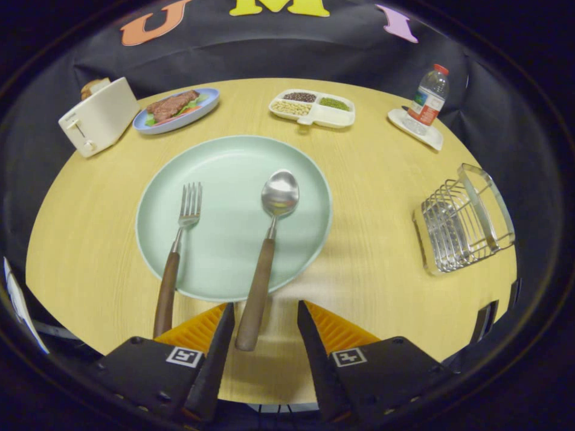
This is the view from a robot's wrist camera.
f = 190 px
foreground pick, point <330, 280> vs the pale green plate seen at <237, 160>: Point <330, 280>
range to point <304, 86>: 0.444 metres
measured distance the pale green plate seen at <237, 160> to the fork seen at <168, 280>: 0.185 metres
measured depth of point <248, 277>: 0.163 metres
measured depth of point <370, 134>: 0.308 metres
the spoon seen at <267, 251> depth value: 0.159 metres
distance from camera to the fork seen at <168, 280>: 0.124 metres
